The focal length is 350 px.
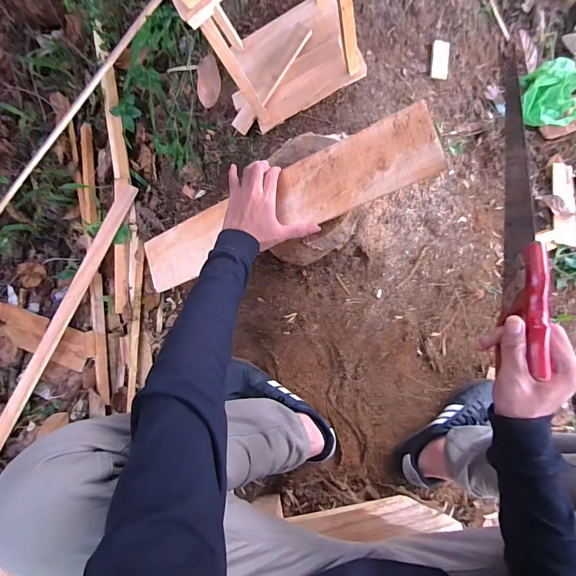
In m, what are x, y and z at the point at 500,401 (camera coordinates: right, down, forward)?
(0.217, 0.116, 0.355)

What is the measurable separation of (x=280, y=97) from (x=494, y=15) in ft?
1.880

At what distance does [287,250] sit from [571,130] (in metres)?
0.795

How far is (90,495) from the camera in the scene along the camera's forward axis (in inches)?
11.62

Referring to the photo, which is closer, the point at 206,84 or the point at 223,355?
the point at 223,355

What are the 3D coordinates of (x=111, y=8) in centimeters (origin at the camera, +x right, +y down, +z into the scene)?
(-43.8, -69.4, 86.6)

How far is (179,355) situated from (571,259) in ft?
2.818

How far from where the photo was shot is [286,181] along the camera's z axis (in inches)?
22.33

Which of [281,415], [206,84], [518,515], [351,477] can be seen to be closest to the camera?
[518,515]

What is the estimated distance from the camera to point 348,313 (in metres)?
0.706

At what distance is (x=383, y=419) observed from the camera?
720 millimetres

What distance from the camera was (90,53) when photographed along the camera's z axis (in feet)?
3.449

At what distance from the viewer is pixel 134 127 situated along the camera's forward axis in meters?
0.942

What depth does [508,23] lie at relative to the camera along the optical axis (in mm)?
847

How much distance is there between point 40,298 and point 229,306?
2.911ft

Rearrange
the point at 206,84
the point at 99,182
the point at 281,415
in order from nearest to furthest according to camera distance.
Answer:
1. the point at 281,415
2. the point at 206,84
3. the point at 99,182

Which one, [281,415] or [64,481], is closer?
[64,481]

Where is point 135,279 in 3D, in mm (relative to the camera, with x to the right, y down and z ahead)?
(-399, -22, 913)

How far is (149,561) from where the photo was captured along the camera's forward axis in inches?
8.65

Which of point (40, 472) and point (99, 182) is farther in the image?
point (99, 182)

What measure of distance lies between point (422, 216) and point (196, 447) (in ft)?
2.029

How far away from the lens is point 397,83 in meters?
0.741

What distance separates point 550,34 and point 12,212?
155.7 cm
